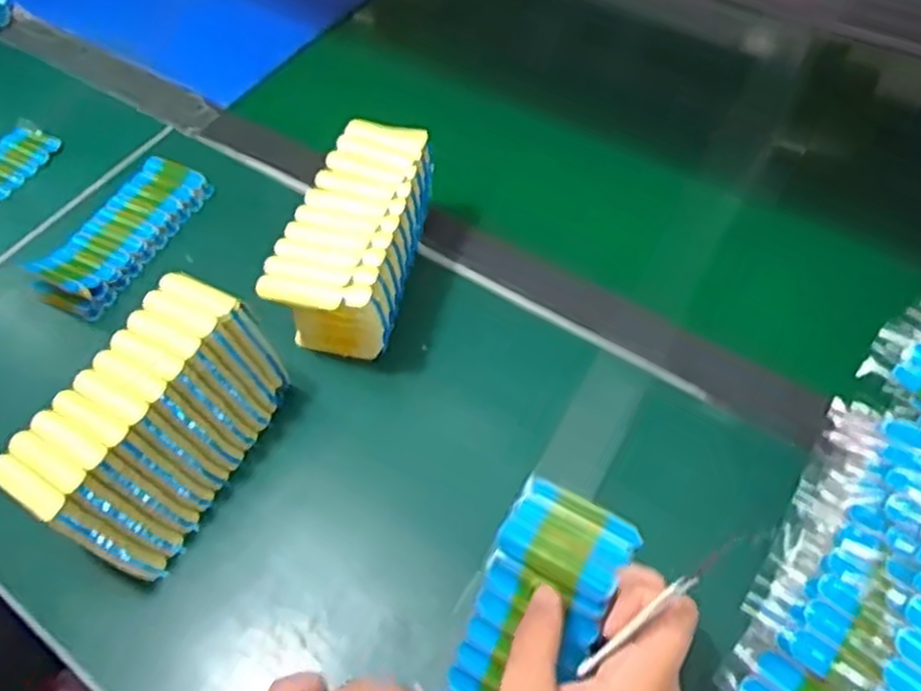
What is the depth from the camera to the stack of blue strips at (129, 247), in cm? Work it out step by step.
Opposite edges: (52, 305), (197, 171)
True size parallel to the image plane: about 16.3 cm
Apparent size = sqrt((197 - 52)^2 + (305 - 171)^2) = 197 px
Focal length: about 800 px
Distance = focal length * true size / apparent size = 800 * 16.3 / 197 = 66.2 cm
